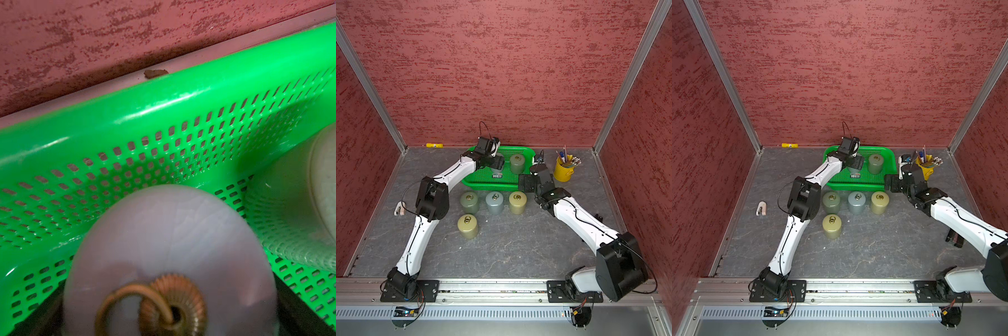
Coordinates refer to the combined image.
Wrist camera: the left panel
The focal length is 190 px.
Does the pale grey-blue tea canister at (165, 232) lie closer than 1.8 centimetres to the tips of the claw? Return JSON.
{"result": false}
